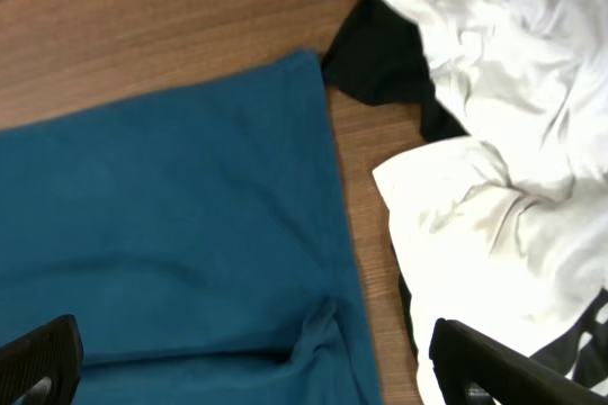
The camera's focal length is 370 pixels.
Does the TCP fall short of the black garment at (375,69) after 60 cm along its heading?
no
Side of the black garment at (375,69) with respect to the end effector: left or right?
That's right.
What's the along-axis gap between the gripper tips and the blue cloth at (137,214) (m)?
Around 0.243 m to go.
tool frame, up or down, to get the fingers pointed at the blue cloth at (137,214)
It's down in the gripper's frame.
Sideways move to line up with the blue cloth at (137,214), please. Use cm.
Around 12.3 cm left.
